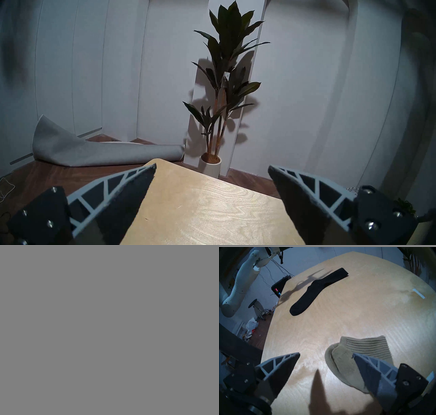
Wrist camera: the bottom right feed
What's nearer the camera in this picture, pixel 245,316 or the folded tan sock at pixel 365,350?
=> The folded tan sock at pixel 365,350
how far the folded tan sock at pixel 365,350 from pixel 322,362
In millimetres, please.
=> 84 mm
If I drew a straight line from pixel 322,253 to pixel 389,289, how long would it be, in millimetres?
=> 2143 mm
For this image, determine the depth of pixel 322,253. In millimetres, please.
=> 1577 mm
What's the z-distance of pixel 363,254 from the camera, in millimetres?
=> 429 mm
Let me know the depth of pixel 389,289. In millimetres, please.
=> 197 mm
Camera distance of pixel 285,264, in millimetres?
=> 1550 mm
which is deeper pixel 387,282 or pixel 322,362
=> Pixel 387,282
